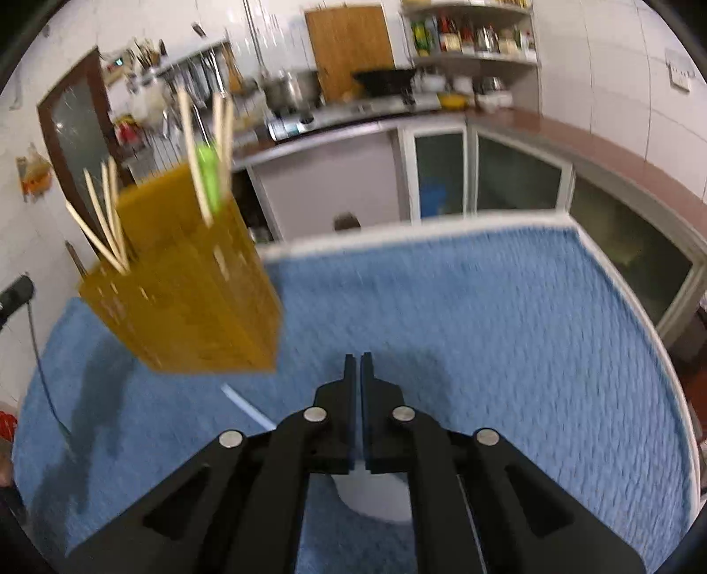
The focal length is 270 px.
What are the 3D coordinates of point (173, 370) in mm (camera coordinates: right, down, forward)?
(-179, 79, 218)

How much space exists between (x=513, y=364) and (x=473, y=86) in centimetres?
170.5

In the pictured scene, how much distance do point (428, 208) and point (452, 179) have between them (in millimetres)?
183

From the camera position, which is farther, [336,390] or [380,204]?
[380,204]

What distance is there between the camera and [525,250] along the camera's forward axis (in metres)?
0.27

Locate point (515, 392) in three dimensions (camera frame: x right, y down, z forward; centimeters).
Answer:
(11.8, 7.5, 16.5)

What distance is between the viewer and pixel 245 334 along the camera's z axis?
0.590ft

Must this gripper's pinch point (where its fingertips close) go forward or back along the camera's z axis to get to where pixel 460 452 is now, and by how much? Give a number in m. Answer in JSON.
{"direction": "back", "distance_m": 0.064}

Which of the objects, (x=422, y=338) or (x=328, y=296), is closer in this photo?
(x=422, y=338)

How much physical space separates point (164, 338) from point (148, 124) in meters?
1.45

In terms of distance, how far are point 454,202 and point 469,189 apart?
109mm

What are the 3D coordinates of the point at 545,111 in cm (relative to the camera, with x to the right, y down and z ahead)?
(102.3, -96.0, 94.5)

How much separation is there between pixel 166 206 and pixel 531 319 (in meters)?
0.33

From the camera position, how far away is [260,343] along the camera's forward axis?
198 mm

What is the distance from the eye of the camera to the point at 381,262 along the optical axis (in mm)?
280

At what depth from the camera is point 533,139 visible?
2.086 feet

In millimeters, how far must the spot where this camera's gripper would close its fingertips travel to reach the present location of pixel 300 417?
56

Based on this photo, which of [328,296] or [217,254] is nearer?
[217,254]

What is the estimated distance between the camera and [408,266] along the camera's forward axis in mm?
273

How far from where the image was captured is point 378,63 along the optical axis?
110.8 centimetres

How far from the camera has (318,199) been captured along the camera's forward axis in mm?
1081

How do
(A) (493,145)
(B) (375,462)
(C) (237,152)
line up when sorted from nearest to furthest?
(B) (375,462) < (A) (493,145) < (C) (237,152)

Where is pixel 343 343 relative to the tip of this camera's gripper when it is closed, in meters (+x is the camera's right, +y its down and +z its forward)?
(-0.010, 0.008, 0.097)

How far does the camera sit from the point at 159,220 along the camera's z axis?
18.8 cm

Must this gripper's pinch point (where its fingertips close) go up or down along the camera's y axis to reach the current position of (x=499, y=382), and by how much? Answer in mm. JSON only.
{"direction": "down", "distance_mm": 32}

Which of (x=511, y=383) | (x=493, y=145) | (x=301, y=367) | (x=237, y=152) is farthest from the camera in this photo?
(x=237, y=152)

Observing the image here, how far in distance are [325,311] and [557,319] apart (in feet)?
0.72
